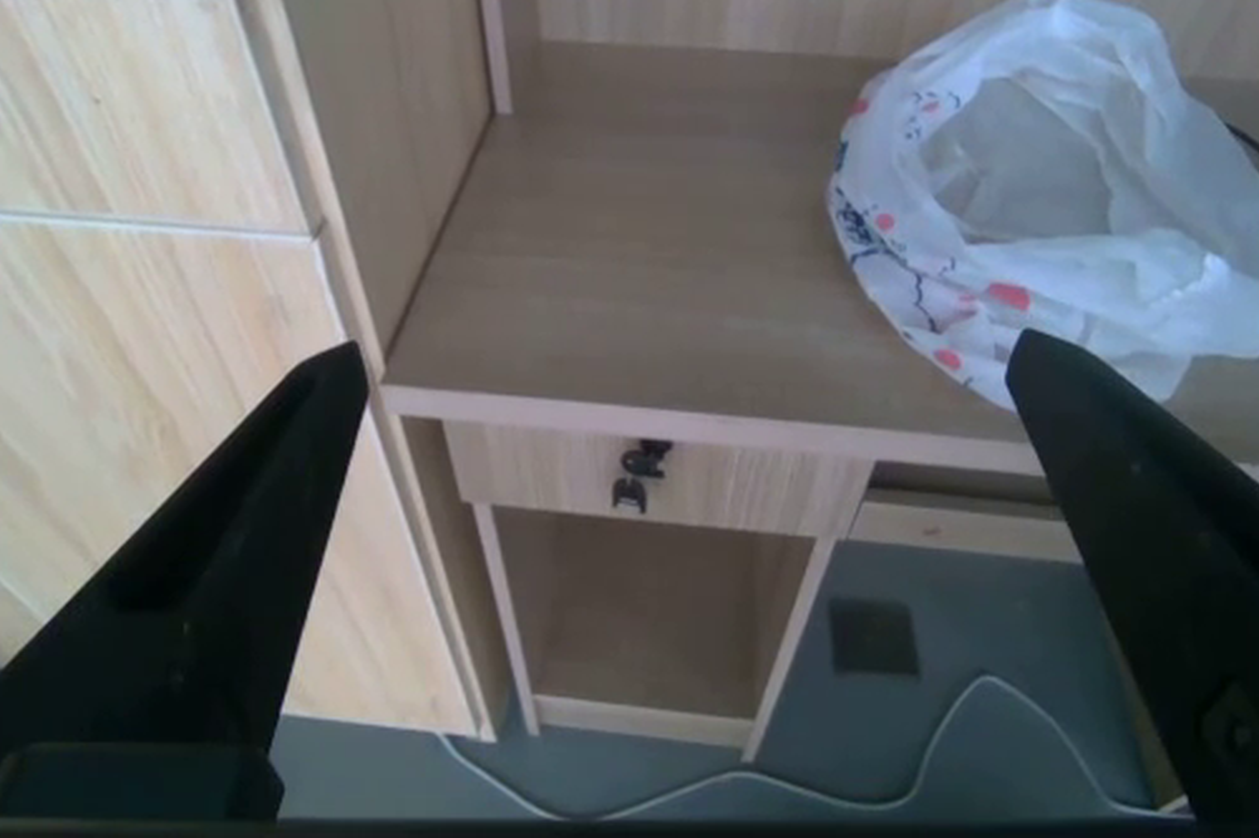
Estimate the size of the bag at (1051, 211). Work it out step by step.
Actual span ≈ 28.5 cm
Endpoints: (939, 38), (1170, 395)
Span in the image = √((1170 − 939)² + (395 − 38)²) = 425 px
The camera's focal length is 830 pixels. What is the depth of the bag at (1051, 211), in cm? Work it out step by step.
Depth = focal length × actual span ÷ span in the image = 830 × 28.5 ÷ 425 = 55.7 cm
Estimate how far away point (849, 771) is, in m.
0.99
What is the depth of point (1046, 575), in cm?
114.6
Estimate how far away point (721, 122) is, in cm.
67.8
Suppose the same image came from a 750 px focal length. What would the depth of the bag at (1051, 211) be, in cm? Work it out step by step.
Depth = focal length × actual span ÷ span in the image = 750 × 28.5 ÷ 425 = 50.3 cm
